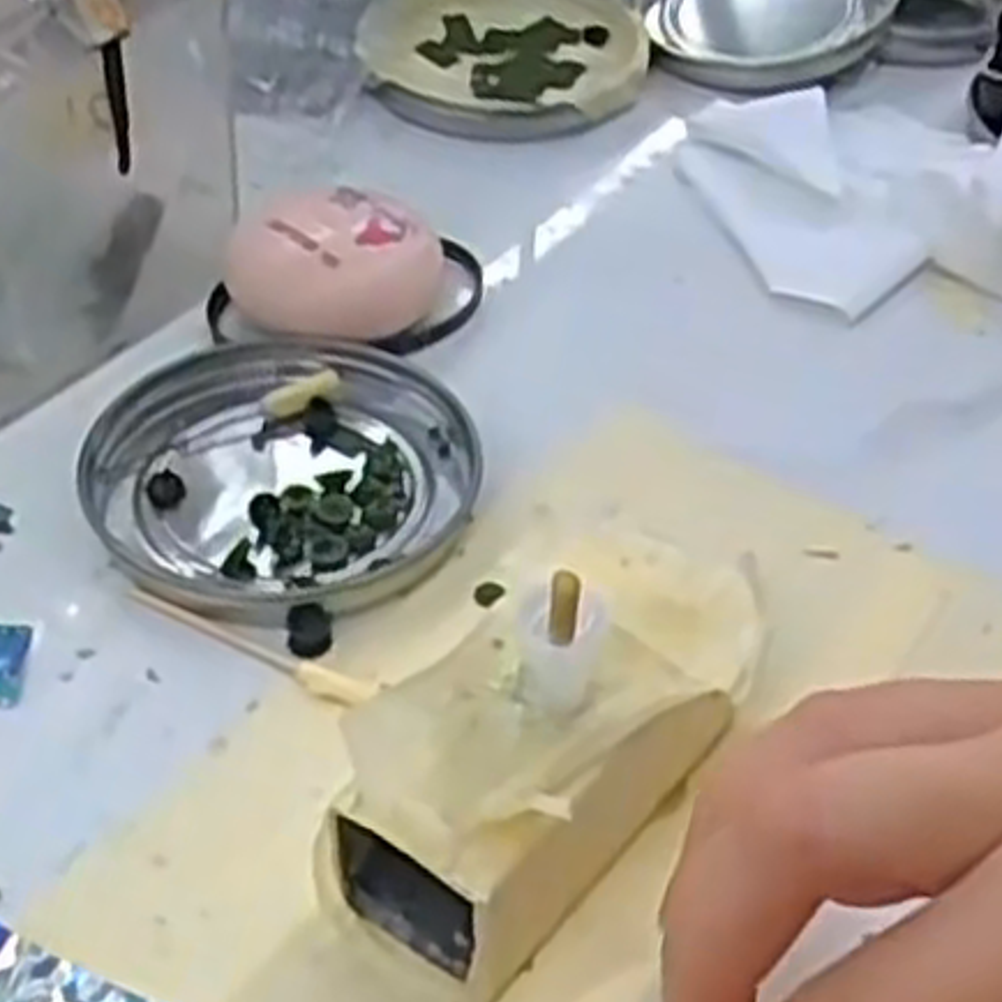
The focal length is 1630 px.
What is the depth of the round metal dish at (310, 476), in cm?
33.5
